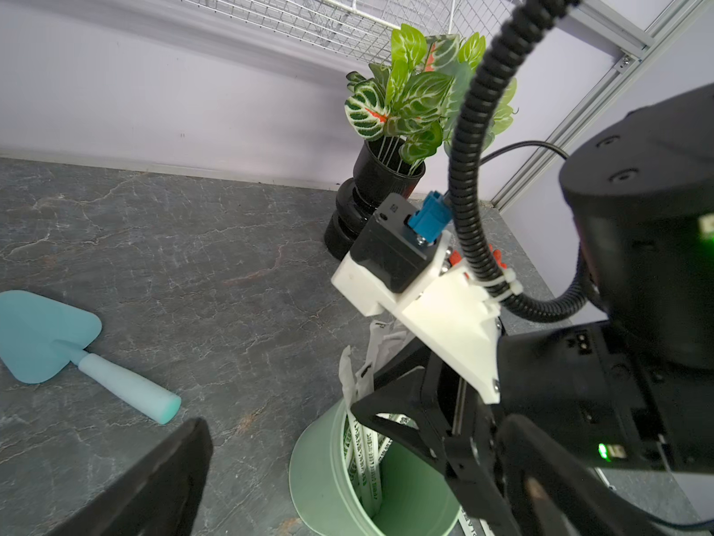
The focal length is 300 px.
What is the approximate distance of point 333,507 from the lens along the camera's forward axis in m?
0.225

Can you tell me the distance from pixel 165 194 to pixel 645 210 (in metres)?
0.520

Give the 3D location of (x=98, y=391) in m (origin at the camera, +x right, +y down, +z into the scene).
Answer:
(-0.254, 0.114, 0.290)

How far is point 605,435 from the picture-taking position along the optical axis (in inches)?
4.34

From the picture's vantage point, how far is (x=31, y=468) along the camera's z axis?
0.247 m

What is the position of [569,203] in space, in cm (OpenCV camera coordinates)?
(6.5, -1.9, 9.4)

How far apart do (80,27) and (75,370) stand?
36.0cm

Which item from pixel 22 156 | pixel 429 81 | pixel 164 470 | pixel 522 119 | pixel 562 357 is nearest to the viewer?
pixel 164 470

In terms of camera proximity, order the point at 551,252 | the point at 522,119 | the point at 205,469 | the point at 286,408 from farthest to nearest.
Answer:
1. the point at 551,252
2. the point at 522,119
3. the point at 286,408
4. the point at 205,469

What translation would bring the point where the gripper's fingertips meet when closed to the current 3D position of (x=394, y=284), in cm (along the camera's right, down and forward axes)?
(1.9, -4.3, 3.8)

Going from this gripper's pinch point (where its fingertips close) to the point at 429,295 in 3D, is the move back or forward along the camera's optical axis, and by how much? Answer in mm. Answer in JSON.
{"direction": "forward", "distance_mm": 40}

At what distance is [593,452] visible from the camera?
0.376 feet

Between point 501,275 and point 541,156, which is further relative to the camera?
point 541,156

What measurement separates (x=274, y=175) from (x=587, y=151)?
53.4 cm

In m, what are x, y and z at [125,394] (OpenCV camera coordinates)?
(-0.218, 0.110, 0.277)

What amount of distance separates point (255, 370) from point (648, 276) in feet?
1.175

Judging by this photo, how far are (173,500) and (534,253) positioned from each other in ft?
2.743

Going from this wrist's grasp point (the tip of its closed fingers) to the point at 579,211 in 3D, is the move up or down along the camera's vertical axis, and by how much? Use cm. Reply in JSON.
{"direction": "up", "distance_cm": 6.5}

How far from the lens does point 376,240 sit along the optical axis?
12.9 cm

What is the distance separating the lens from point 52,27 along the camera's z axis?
12.90 inches

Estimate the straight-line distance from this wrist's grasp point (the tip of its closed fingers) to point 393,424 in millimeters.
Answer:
90

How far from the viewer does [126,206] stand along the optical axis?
40.6 cm

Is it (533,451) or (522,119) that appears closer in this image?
(533,451)

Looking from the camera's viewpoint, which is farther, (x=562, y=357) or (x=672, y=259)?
(x=562, y=357)

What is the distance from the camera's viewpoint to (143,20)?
1.142 feet

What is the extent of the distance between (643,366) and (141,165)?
58.2 centimetres

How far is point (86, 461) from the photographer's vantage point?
10.30 inches
